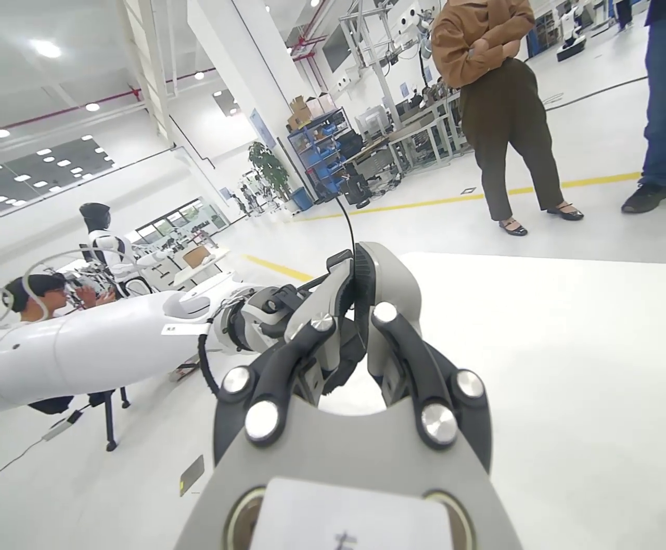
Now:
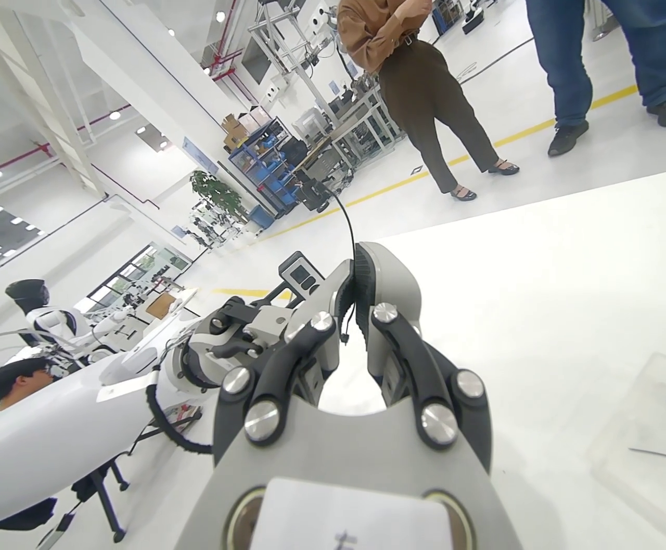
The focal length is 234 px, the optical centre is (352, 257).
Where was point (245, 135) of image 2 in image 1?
[309, 118]
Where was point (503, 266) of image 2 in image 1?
[558, 320]
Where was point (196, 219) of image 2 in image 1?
[244, 185]
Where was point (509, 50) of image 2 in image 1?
[603, 88]
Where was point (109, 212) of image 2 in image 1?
[172, 160]
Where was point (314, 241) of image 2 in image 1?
[346, 234]
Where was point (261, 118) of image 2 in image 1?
[327, 105]
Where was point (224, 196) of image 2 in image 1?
[274, 171]
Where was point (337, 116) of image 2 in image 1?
[401, 119]
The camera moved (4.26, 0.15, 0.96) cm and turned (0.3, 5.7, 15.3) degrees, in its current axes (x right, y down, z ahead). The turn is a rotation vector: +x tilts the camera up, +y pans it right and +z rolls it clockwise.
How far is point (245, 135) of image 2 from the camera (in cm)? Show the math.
Same point in image 1: (309, 118)
Lens distortion: small
Without the rotation = (309, 118) rotated by (-0.3, -5.7, -15.3) degrees = (248, 135)
Disparity in x = 248 - 245 = 3 px, too small to triangulate
Depth by eye ~ 432.8 cm
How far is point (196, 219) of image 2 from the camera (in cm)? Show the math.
Same point in image 1: (244, 185)
Lens distortion: small
Without the rotation = (244, 185) rotated by (-0.3, -5.7, -15.3) degrees = (198, 218)
Disparity in x = 198 - 196 = 2 px, too small to triangulate
Depth by eye ~ 549.5 cm
